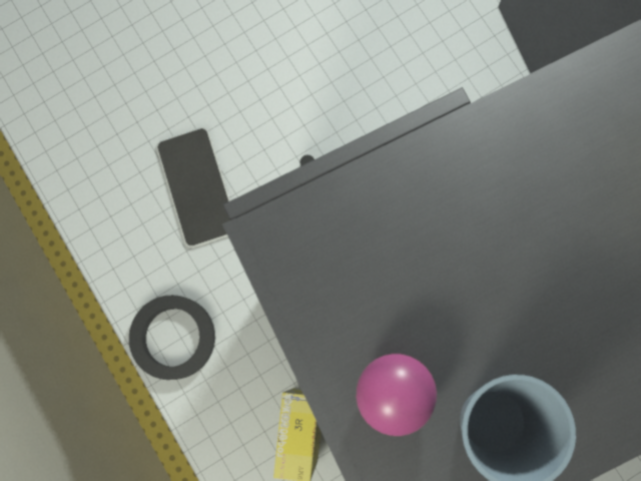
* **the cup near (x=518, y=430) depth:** 22 inches
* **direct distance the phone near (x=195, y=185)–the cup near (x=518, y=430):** 24 inches
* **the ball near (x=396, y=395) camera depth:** 20 inches
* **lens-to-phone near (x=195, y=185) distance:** 41 inches
